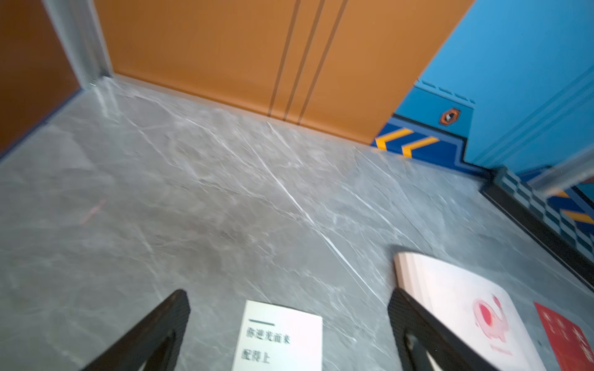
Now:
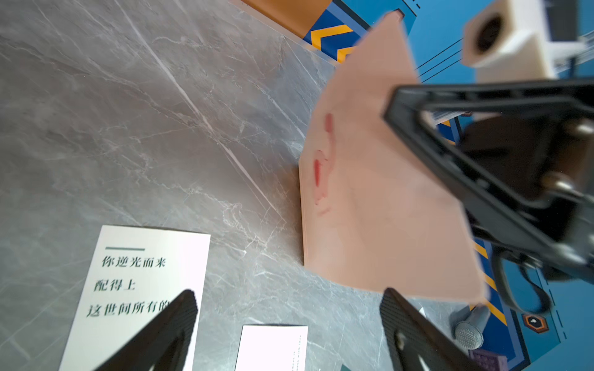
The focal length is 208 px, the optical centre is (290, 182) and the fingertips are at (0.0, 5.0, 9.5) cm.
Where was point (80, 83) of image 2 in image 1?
[237, 200]
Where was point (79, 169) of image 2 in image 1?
[235, 256]
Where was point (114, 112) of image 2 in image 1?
[253, 216]
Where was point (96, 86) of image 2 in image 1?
[244, 200]
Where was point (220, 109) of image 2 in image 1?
[317, 206]
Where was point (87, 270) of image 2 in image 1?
[237, 338]
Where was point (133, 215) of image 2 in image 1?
[265, 293]
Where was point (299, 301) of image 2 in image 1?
out of view
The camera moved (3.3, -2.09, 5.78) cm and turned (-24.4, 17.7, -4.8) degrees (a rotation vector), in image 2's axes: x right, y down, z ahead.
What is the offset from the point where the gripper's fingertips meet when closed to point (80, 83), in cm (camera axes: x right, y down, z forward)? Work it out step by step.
Same point in image 1: (237, 200)
Lens distortion: small
With the camera's turn undone = (237, 200) rotated by (24.4, -17.7, 4.8) degrees = (155, 95)
Disparity in x = 155 - 80 = 75 px
Pixels from centre = 155 - 290 = -135 px
Depth = (focal length * move right - pixels from centre * move ahead) / disparity = (208 * 3.3 - (-135) * 5.78) / 75 = (686.4 - (-780.3)) / 75 = 1466.7 / 75 = 19.6 cm
Right of the camera ~ -19.9 cm
Down from the camera ~ -8.7 cm
Offset = (right, down, depth) - fingertips = (-19.9, -8.7, 19.6) - (0.0, 5.0, 9.5) = (-19.9, -13.7, 10.1) cm
If I closed now, would that point be between the fingertips? no
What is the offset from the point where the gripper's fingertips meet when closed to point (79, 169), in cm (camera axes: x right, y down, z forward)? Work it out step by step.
Same point in image 1: (235, 256)
Lens distortion: small
With the camera's turn undone = (235, 256) rotated by (24.4, -17.7, 4.8) degrees = (159, 160)
Disparity in x = 159 - 79 = 80 px
Pixels from centre = 159 - 290 = -131 px
Depth = (focal length * move right - pixels from centre * move ahead) / disparity = (208 * 3.3 - (-131) * 5.78) / 80 = (686.4 - (-757.18)) / 80 = 1443.58 / 80 = 18.0 cm
Right of the camera = (x - centre x) * depth / focal length = (79 - 290) * 18.0 / 208 = -18.3 cm
Down from the camera = (y - centre y) * depth / focal length = (169 - 182) * 18.0 / 208 = -1.1 cm
Offset = (right, down, depth) - fingertips = (-18.3, -1.1, 18.0) - (0.0, 5.0, 9.5) = (-18.3, -6.1, 8.5) cm
If I closed now, would that point be between the fingertips? no
